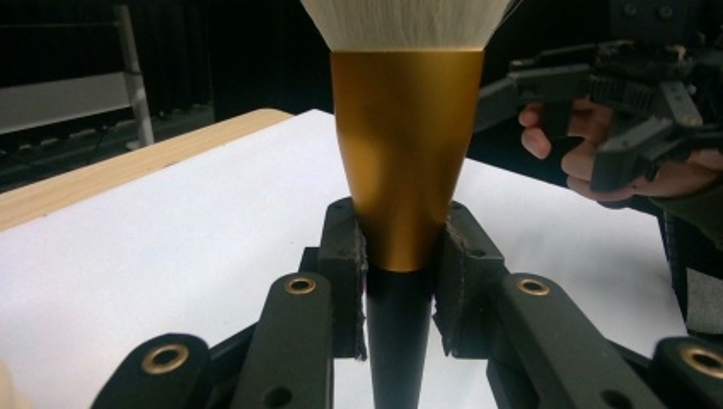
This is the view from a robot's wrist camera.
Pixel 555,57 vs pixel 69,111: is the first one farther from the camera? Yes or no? No
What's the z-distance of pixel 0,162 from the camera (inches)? 62.0 in
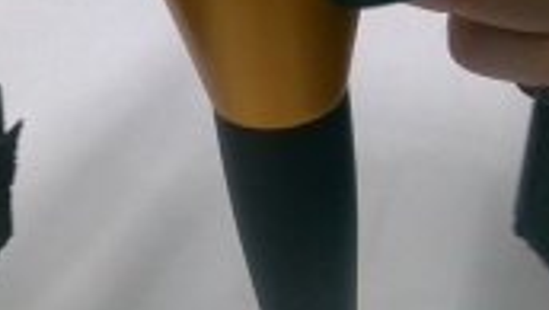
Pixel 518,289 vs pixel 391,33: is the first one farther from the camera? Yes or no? No
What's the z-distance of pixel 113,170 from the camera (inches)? 11.5 in
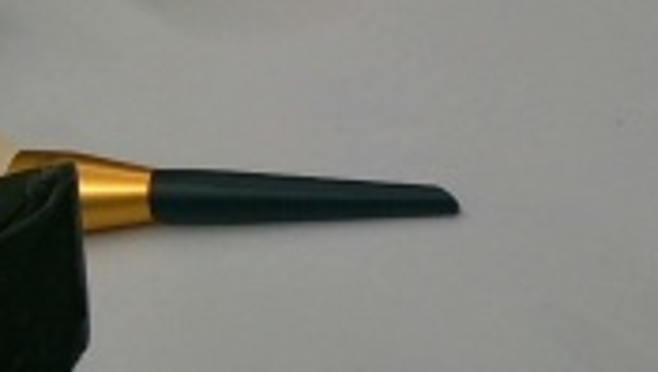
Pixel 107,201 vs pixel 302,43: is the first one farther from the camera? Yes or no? No
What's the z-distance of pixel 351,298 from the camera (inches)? 9.6 in
